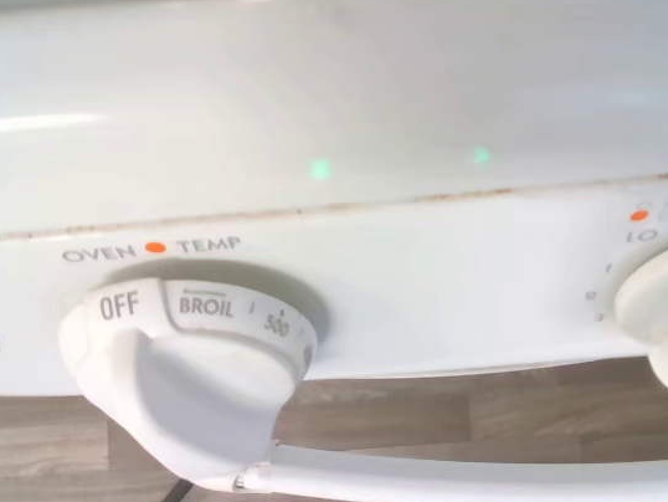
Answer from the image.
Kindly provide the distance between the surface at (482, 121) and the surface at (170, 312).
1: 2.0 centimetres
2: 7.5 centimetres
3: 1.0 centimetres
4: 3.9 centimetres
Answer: 2: 7.5 centimetres
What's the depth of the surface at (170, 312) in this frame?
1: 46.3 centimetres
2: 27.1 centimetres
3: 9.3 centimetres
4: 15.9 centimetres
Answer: 4: 15.9 centimetres
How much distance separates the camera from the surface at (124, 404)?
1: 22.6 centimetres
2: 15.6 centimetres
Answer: 2: 15.6 centimetres
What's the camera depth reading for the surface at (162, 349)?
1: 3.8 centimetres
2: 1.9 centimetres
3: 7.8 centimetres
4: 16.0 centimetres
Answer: 4: 16.0 centimetres
